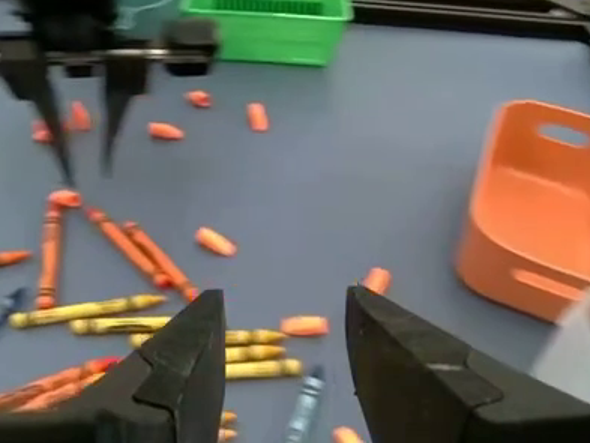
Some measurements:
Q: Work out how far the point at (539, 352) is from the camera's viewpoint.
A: 31.4 centimeters
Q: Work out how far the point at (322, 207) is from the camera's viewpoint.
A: 37.2 centimeters
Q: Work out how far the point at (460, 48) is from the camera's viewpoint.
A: 54.9 centimeters
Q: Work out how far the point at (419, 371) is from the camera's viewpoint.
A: 7.2 centimeters
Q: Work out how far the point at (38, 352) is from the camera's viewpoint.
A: 27.0 centimeters
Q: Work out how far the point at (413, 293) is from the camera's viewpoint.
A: 33.1 centimeters
